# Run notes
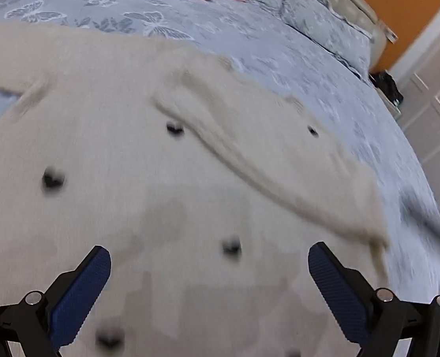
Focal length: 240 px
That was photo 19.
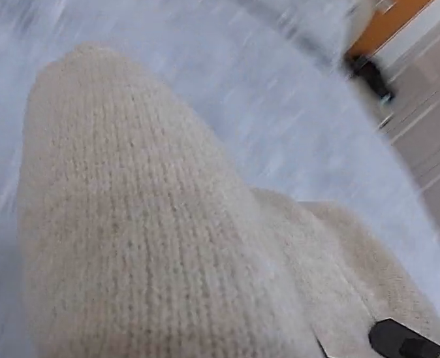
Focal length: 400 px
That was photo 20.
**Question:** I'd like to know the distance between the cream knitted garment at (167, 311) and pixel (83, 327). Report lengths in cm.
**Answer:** 2.0

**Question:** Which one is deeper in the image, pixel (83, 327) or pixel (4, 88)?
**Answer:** pixel (4, 88)

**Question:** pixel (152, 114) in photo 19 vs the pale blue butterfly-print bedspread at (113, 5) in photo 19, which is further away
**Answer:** pale blue butterfly-print bedspread at (113, 5) in photo 19

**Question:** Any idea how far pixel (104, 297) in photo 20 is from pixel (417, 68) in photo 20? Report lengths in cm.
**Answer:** 260.6

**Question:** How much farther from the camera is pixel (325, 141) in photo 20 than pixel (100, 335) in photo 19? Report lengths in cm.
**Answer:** 74.0

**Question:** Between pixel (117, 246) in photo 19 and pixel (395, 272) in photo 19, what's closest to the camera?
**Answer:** pixel (117, 246) in photo 19

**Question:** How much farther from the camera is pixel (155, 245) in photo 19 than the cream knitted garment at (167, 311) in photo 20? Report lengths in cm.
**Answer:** 10.0

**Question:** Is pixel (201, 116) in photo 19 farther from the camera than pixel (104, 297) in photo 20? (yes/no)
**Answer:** yes

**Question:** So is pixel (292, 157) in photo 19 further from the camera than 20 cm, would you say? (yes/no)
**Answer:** yes

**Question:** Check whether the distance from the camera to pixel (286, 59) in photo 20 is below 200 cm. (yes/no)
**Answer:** yes

